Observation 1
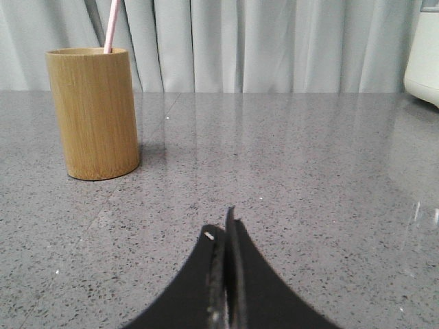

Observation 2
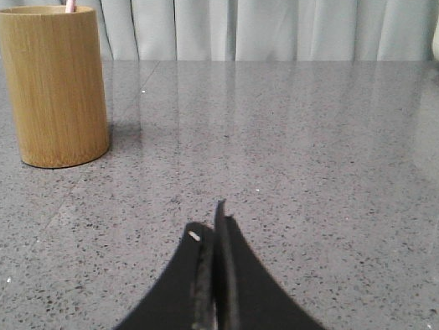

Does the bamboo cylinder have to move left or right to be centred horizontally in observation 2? right
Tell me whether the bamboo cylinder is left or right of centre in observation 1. left
